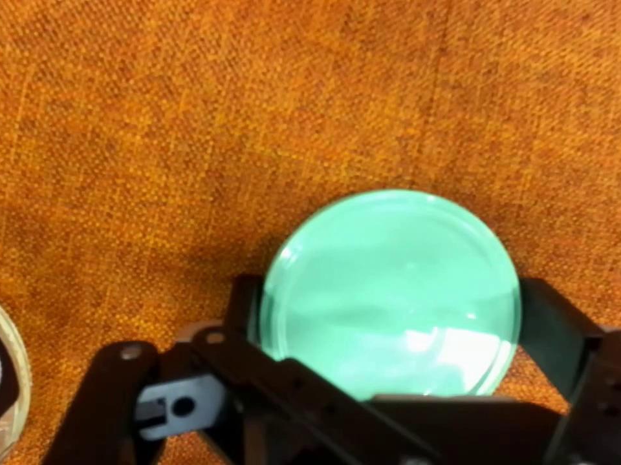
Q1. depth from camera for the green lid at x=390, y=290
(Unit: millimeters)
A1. 148 millimeters.

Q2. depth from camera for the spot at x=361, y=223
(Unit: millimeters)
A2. 144 millimeters.

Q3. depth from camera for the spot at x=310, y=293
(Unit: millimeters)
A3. 146 millimeters.

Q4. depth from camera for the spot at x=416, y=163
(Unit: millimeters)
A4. 158 millimeters.

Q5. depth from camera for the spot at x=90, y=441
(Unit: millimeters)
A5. 81 millimeters.

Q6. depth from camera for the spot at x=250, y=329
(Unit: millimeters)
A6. 126 millimeters.

